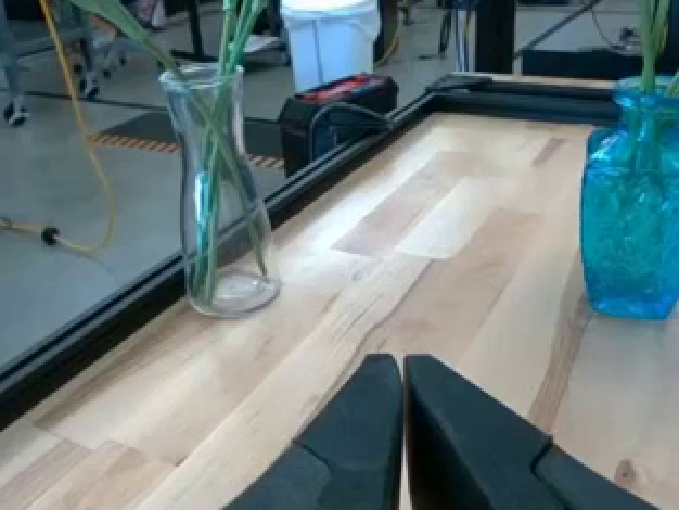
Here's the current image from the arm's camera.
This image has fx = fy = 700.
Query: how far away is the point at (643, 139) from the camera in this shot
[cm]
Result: 36 cm from the camera.
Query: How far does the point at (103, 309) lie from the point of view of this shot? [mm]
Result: 406 mm.
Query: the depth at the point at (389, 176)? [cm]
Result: Estimated at 61 cm.
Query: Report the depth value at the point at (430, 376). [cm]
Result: That's 10 cm.
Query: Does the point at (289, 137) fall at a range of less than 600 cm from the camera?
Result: yep
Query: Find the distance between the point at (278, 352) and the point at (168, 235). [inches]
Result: Straight line: 85 in.
